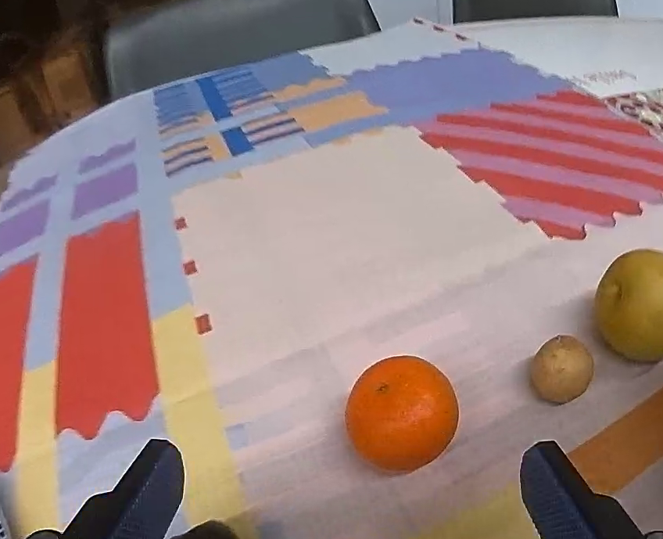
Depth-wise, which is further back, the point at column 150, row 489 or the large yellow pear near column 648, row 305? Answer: large yellow pear near column 648, row 305
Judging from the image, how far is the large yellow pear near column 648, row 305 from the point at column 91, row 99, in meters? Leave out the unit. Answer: 1.289
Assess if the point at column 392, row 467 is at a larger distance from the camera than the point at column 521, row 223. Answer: no
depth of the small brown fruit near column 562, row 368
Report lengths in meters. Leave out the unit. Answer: 0.165
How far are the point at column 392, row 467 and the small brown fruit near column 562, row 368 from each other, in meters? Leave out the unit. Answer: 0.075
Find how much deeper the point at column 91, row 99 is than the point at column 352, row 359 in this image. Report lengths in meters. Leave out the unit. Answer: 0.887
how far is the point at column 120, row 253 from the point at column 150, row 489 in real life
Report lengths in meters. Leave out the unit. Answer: 0.235
